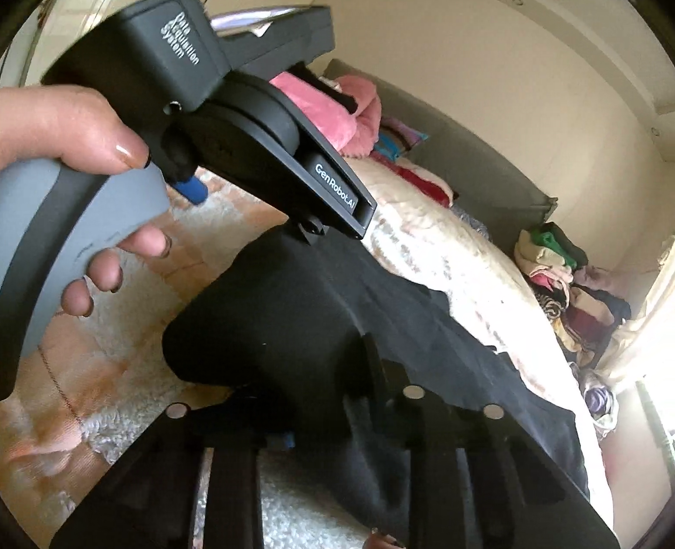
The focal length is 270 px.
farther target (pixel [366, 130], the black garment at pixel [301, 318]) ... pixel [366, 130]
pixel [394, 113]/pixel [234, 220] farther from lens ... pixel [394, 113]
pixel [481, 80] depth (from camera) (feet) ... 5
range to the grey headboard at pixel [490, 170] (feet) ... 5
